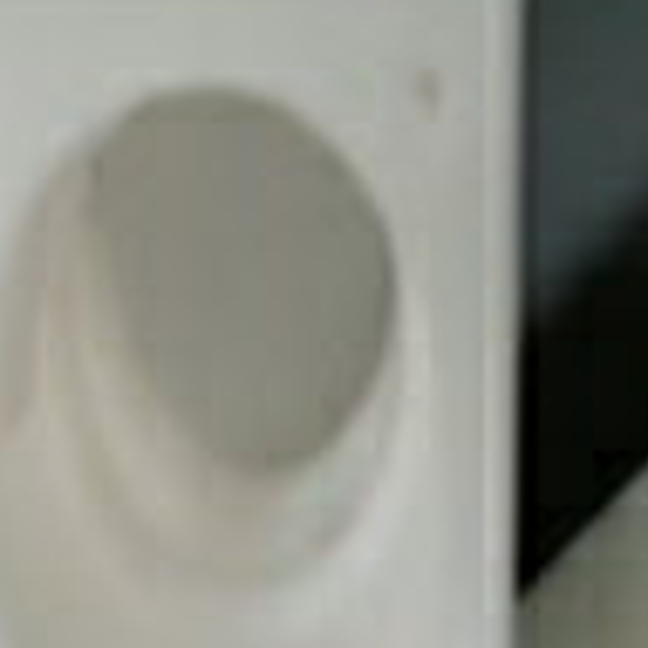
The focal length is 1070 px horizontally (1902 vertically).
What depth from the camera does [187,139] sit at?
0.403 feet

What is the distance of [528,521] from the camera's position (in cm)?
14.3

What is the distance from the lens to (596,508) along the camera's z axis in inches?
5.64

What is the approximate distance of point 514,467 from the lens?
0.141 m

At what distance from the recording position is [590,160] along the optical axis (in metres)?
0.131

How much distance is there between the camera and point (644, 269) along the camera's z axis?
13.5 centimetres

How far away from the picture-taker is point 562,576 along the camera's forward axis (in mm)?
143

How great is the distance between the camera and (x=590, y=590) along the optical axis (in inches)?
5.45
